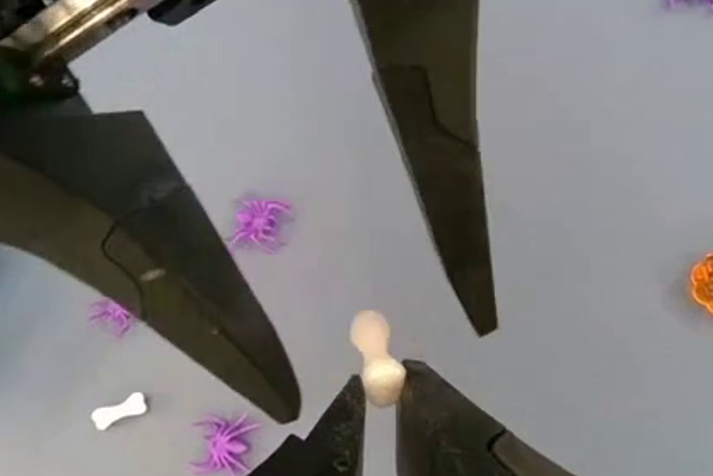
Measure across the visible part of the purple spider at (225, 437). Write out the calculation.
True size ≈ 2.0 cm
Opposite edges: (224, 469), (227, 420)
Size in pixels = √((227 - 224)² + (469 - 420)²) = 49 px
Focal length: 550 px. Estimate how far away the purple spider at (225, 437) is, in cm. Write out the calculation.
Distance = focal length · true size / size in pixels = 550 · 2.0 / 49 = 22.4 cm
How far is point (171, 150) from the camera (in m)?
0.280
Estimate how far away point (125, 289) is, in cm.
10.1
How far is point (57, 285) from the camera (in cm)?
28.0
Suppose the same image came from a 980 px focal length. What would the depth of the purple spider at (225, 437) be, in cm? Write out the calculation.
Distance = focal length · true size / size in pixels = 980 · 2.0 / 49 = 40.0 cm
